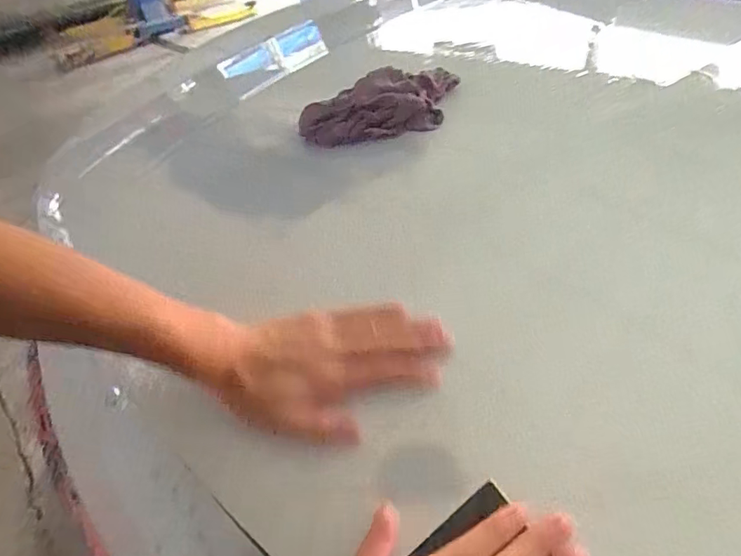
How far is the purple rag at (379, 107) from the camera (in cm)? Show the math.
Edges: (299, 116), (457, 86)
Physical span ≈ 20.5 cm
Apparent span = sqrt((457 - 299)^2 + (116 - 86)^2) = 161 px
Focal length ≈ 480 px
Depth = focal length * physical span / apparent span = 480 * 20.5 / 161 = 61.1 cm
